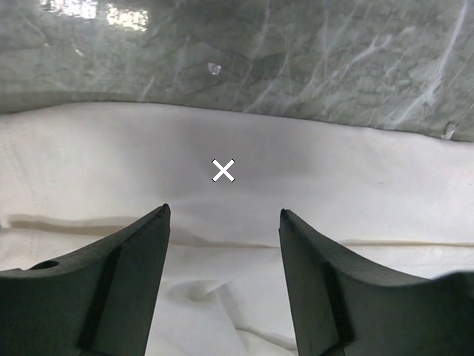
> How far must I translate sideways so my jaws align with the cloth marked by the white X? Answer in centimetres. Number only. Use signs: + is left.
+0.3
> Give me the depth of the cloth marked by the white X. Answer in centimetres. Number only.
18.7
